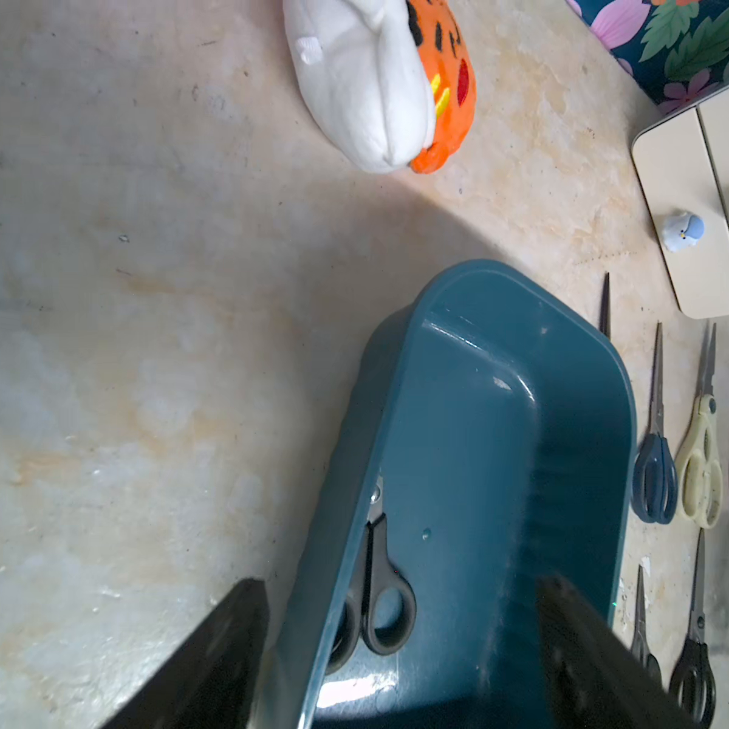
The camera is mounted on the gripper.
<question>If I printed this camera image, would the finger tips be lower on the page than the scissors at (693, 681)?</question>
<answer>No.</answer>
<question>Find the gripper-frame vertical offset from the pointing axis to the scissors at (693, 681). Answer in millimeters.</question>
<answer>For the arm to point straight at the scissors at (693, 681), its up/down shift in the gripper's frame is 325 millimeters down.</answer>
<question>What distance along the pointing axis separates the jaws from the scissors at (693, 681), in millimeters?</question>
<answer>Along where the gripper points, the separation between its tips and the scissors at (693, 681) is 148 millimeters.</answer>
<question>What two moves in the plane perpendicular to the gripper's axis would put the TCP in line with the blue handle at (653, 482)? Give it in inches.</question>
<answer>To center the blue handle at (653, 482) on the tool axis, the gripper moves 8.3 inches to the right and 6.1 inches down.</answer>
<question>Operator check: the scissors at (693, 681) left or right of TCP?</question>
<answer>Measured against the claw, the scissors at (693, 681) lies right.</answer>
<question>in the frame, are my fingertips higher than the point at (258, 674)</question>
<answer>Yes.</answer>
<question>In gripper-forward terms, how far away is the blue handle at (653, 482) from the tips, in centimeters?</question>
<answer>The forward distance from the fingertips along the gripper's pointing direction to the blue handle at (653, 482) is 20.8 centimeters.</answer>
